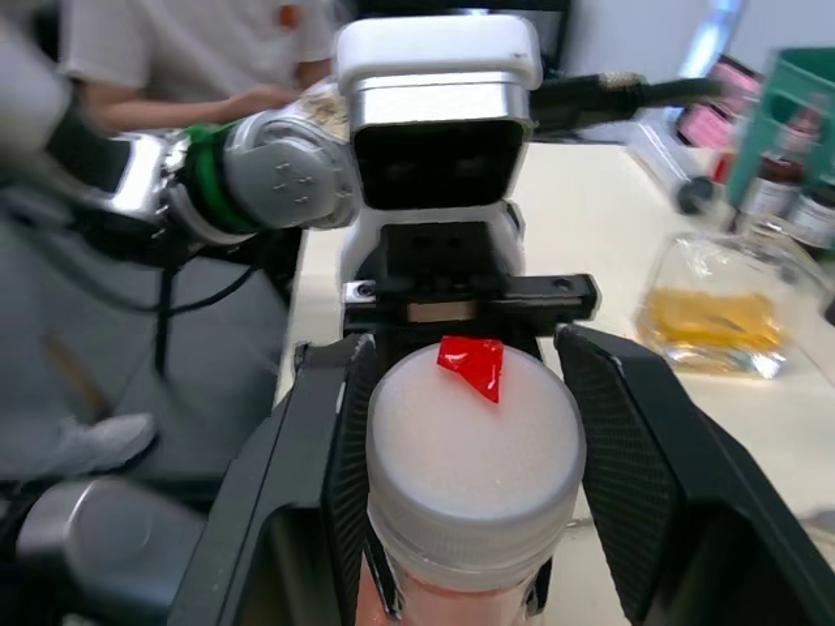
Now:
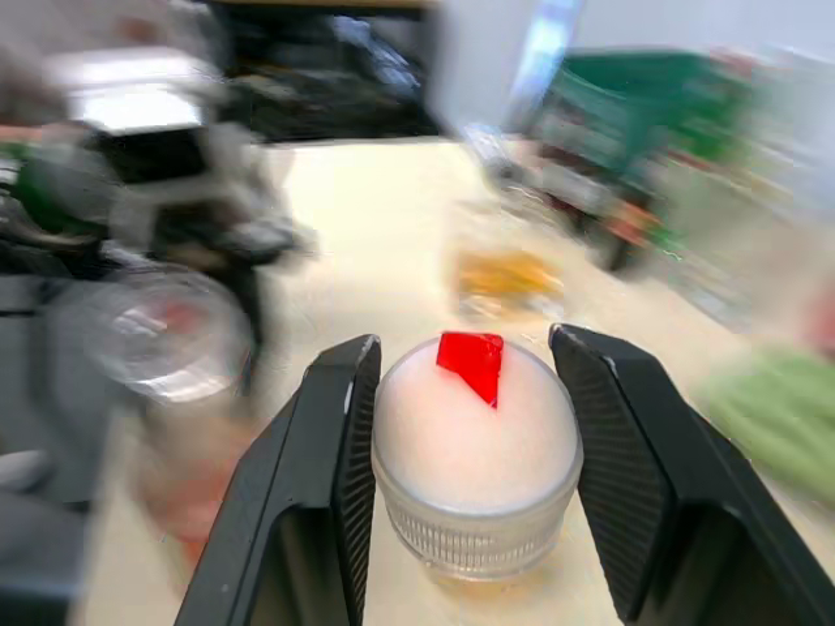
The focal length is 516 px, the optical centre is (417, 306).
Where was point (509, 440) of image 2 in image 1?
moved
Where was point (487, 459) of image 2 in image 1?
moved
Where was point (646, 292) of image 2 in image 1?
out of view
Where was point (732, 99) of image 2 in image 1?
out of view
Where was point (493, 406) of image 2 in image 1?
moved
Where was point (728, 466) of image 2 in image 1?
on the gripper
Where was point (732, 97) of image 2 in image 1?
out of view
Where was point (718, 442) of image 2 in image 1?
on the gripper
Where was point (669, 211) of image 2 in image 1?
out of view
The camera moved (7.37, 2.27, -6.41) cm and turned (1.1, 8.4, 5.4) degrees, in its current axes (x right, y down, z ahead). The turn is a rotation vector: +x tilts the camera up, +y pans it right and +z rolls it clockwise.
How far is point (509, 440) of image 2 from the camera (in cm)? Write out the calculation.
In image 1: it moved, so can't triangulate
Depth ~ 8.2 cm
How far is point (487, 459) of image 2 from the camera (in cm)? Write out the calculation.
In image 1: it moved, so can't triangulate
Depth ~ 8.0 cm
